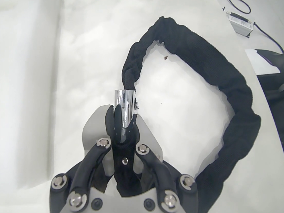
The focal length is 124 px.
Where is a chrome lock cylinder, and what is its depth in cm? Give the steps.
Position in the image: (124, 103)
Edge pixels: (123, 141), (125, 89)
Span in pixels = √((125 - 123)² + (141 - 89)²) = 52 px
True span ≈ 4.9 cm
Depth = focal length × true span / span in pixels = 124 × 4.9 / 52 = 11.7 cm
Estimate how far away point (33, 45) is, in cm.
13.3
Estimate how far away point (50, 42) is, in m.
0.161
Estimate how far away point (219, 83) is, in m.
0.147
